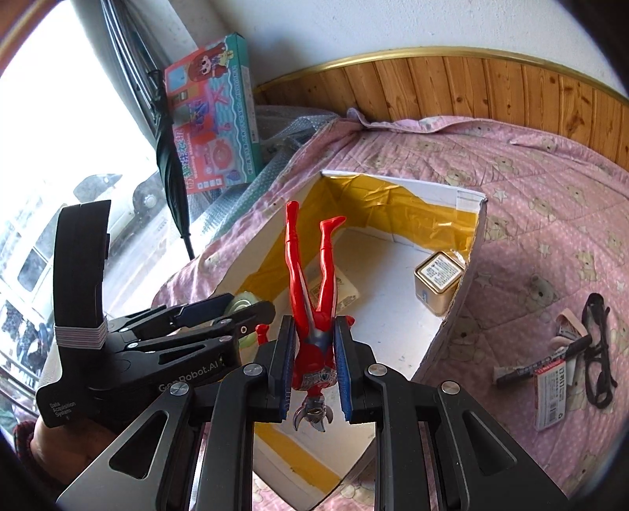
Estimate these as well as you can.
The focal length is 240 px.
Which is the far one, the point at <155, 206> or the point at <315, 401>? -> The point at <155, 206>.
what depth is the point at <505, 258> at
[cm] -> About 25.3 centimeters.
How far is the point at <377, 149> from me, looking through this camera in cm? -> About 51.1 centimeters.
